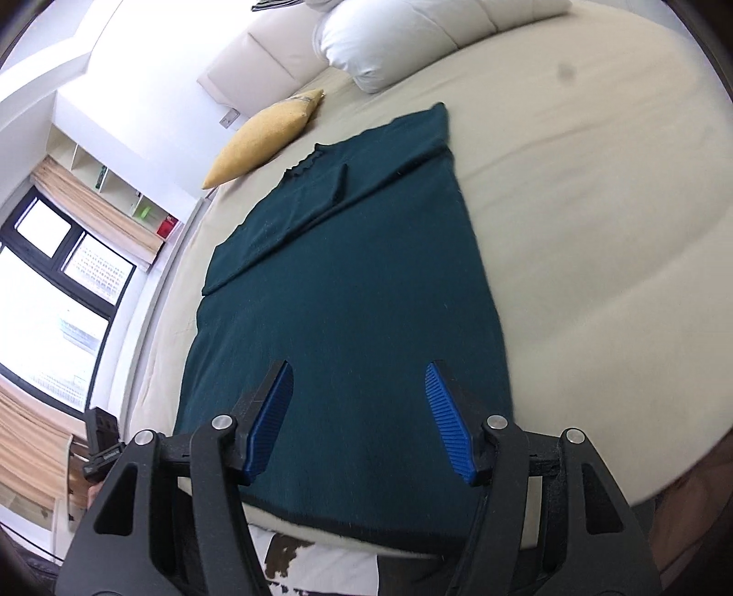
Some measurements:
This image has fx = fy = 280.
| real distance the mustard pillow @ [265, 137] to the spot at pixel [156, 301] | 1.620 metres. |
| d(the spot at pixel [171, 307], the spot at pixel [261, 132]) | 0.620 metres. |
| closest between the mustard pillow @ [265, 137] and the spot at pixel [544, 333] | The spot at pixel [544, 333]. |
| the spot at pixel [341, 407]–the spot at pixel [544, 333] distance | 0.166 metres. |
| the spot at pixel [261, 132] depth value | 0.762 metres. |
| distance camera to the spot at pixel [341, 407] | 0.222 metres. |
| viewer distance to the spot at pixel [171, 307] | 0.737 metres. |
